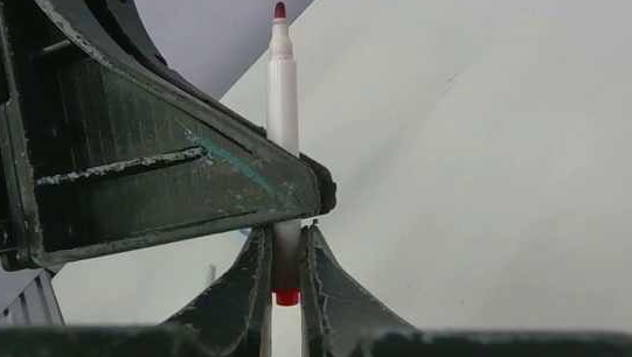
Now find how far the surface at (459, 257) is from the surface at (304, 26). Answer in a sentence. The surface at (304, 26) and the surface at (459, 257) are 0.46 m apart.
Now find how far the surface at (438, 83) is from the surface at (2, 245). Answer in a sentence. The surface at (2, 245) and the surface at (438, 83) are 0.42 m apart.
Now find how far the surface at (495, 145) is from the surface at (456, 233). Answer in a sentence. The surface at (456, 233) and the surface at (495, 145) are 0.08 m apart.
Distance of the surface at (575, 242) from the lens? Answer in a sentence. The photo places the surface at (575, 242) at a depth of 0.33 m.
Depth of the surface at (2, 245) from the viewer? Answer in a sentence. The z-distance from the camera to the surface at (2, 245) is 0.14 m.
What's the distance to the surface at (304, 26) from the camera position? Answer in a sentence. The camera is separated from the surface at (304, 26) by 0.71 m.
